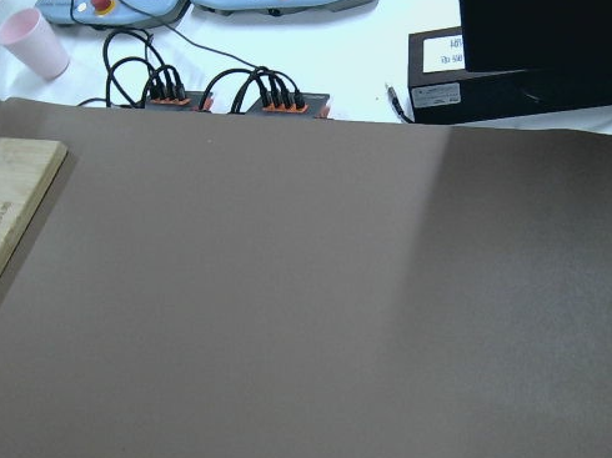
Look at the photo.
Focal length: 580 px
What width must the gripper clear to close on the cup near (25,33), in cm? Around 6.7 centimeters.
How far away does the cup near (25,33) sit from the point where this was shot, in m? Around 0.890 meters.
